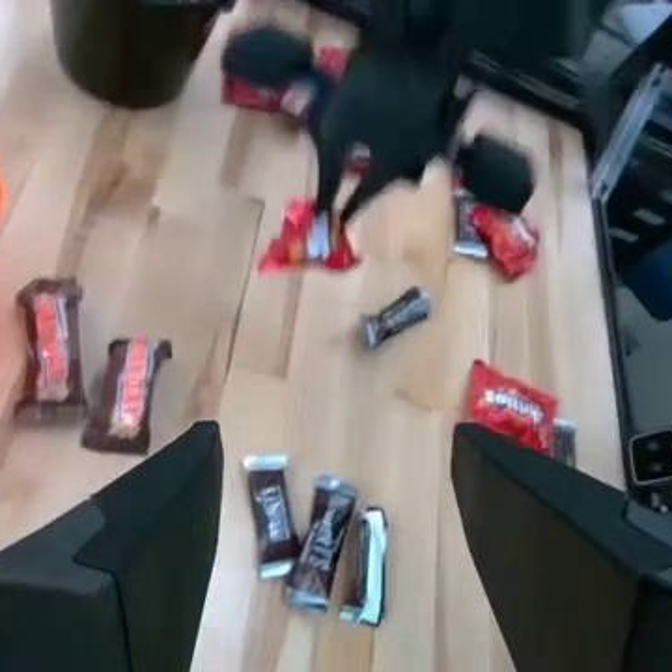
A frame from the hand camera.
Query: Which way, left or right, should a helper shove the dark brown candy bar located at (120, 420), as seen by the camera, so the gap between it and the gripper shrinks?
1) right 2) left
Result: 1
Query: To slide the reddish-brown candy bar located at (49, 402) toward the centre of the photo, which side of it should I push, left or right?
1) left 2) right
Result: 1
